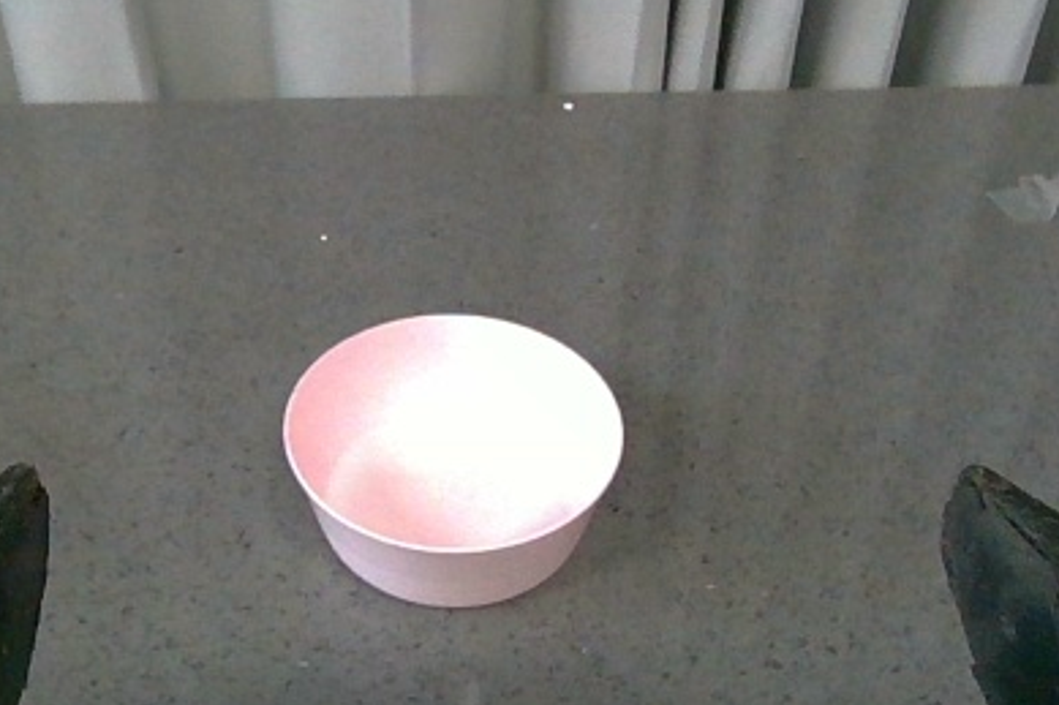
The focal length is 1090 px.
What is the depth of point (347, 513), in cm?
40.5
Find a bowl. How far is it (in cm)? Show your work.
Location: (455, 453)
Opposite edges: (289, 462), (619, 462)
Span in the image = 619 - 289 = 330 px
Physical span ≈ 11.8 cm
Distance from the camera = focal length × physical span / span in the image = 1090 × 11.8 / 330 = 39.0 cm
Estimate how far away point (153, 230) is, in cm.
58.6
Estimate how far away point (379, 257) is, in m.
0.56
